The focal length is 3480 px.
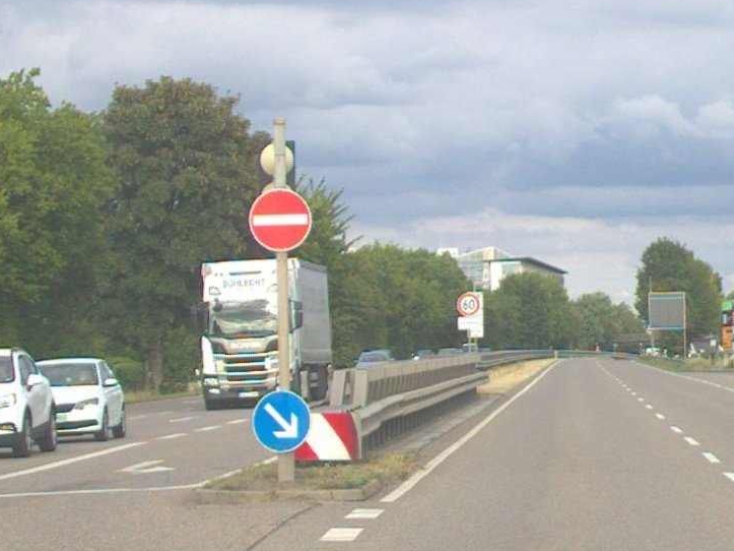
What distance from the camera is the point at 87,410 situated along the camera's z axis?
5984cm

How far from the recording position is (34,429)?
170ft

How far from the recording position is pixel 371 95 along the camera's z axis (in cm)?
3368

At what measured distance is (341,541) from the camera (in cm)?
2594

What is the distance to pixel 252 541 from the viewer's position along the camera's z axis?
25.9 m

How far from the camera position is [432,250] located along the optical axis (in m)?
33.7

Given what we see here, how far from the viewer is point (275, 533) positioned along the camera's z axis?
89.1 ft

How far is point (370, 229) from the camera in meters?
33.8
